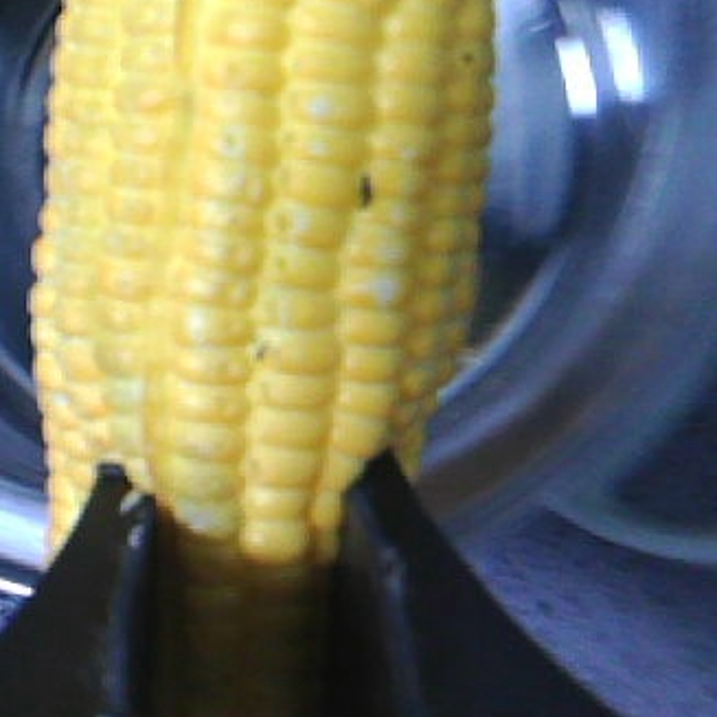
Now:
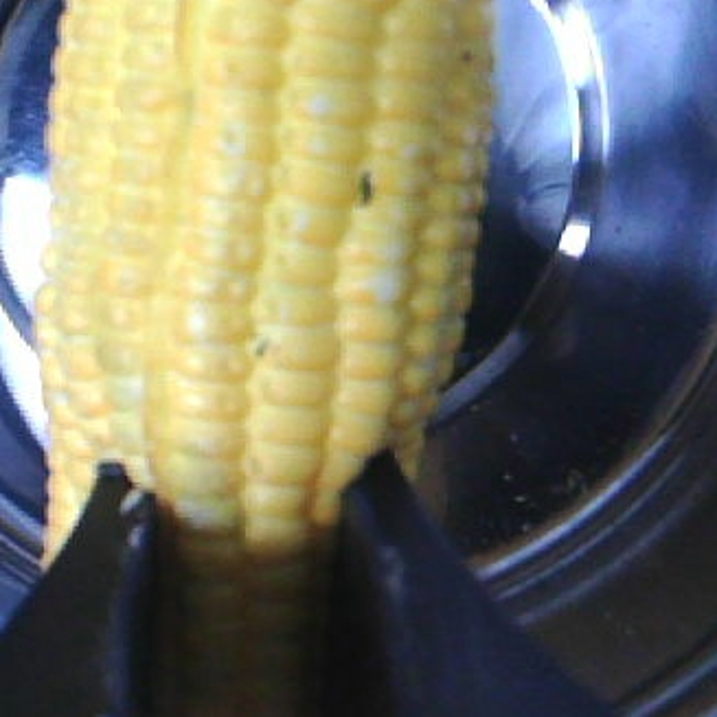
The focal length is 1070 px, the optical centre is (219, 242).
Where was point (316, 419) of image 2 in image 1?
moved
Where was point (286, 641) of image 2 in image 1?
on the gripper
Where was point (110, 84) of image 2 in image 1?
moved
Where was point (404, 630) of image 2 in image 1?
on the gripper
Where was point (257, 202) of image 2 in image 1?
moved
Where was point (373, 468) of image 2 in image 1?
on the gripper
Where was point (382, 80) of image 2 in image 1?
moved
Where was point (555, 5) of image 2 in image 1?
hidden
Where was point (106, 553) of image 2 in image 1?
on the gripper
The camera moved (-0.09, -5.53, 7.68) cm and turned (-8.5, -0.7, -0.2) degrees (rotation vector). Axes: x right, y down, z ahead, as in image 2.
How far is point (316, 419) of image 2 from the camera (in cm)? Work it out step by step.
Match in image 1: it moved, so can't triangulate
Depth by eye ≈ 9.1 cm
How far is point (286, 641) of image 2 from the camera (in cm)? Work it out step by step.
Match in image 1: it moves with the camera, so can't triangulate
Depth by eye ≈ 9.7 cm
